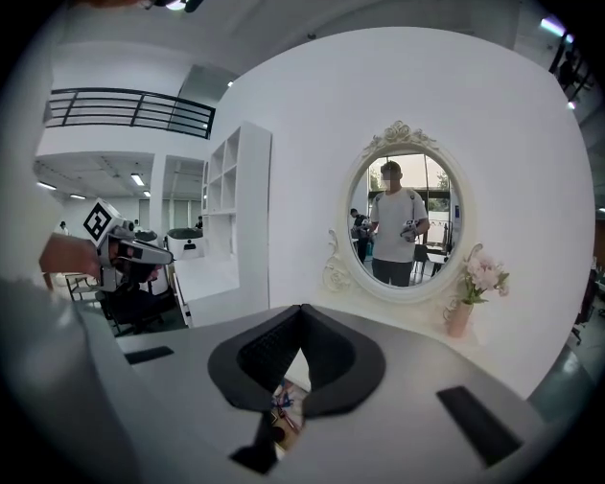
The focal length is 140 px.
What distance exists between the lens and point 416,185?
1.477ft

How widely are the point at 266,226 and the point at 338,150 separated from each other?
696 mm

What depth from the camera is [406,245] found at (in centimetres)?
50.6

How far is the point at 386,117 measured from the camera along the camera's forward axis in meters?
0.44

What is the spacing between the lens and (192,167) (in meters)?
2.50

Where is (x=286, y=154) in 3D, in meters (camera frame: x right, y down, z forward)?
(-0.108, -0.577, 0.868)

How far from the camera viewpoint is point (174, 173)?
2593 mm

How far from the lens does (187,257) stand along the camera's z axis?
66.14 inches

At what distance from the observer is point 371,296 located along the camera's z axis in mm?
574

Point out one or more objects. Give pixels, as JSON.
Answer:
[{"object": "makeup", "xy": [282, 409]}]

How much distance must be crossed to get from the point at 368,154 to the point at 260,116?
1.18 meters

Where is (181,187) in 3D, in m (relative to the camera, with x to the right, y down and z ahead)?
(-3.422, -1.524, 3.254)

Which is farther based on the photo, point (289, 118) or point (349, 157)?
point (289, 118)

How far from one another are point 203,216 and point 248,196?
924 millimetres

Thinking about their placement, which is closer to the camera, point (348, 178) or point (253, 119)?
point (348, 178)

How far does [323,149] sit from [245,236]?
70.6cm

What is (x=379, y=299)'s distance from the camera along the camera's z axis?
1.812 feet
